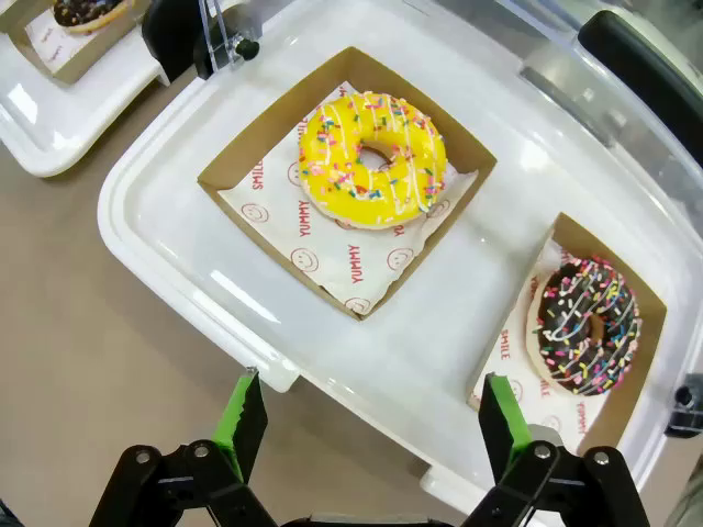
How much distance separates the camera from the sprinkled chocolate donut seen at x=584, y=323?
225 mm
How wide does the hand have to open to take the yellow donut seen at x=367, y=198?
89 mm
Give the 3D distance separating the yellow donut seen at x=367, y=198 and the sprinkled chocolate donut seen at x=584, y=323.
160 mm
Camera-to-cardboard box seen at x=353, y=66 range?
251 mm
